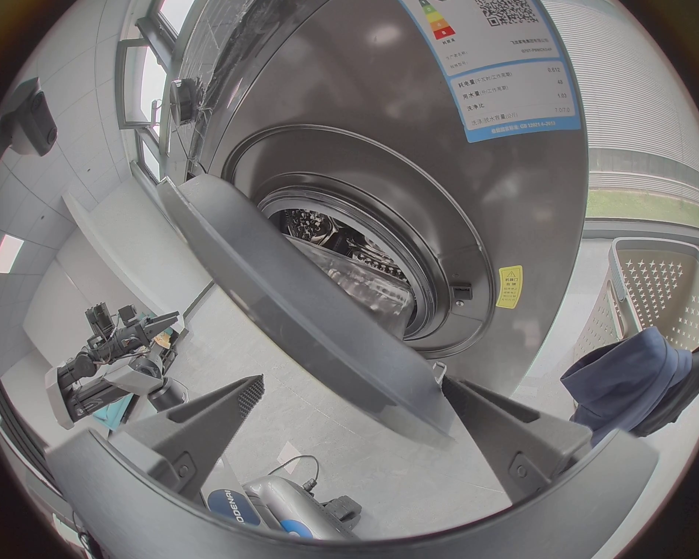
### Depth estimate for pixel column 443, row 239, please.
About 0.144 meters.

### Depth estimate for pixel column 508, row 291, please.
About 0.136 meters.

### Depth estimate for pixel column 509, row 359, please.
About 0.200 meters.

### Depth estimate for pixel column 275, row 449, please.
About 0.566 meters.

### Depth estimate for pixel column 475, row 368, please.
About 0.266 meters.

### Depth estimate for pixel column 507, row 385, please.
About 0.257 meters.

